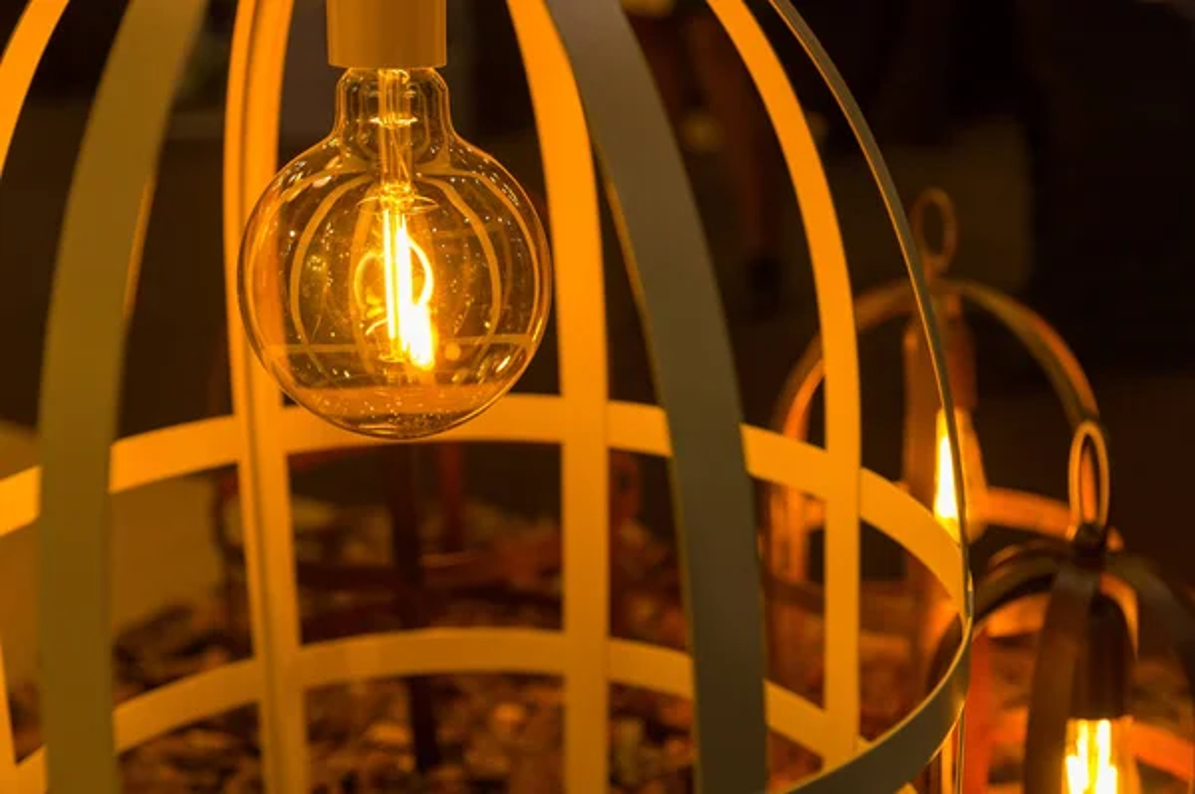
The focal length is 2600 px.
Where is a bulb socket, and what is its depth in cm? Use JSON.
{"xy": [1104, 665], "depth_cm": 193.1}
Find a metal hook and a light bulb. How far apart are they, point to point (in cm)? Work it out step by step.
Metal hook: pixel (1090, 478), depth ≈ 203.2 cm
Light bulb: pixel (968, 474), depth ≈ 246.5 cm
Gap in the image plane ≈ 3.4 cm
Depth gap = 246.5 - 203.2 = 43.3 cm
Straight-line distance = sqrt(gap in the image plane^2 + depth gap^2) = sqrt(3.4^2 + 43.3^2) = 43.4 cm
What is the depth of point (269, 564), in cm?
215.3
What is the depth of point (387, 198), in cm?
173.3
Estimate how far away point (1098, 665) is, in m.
1.930
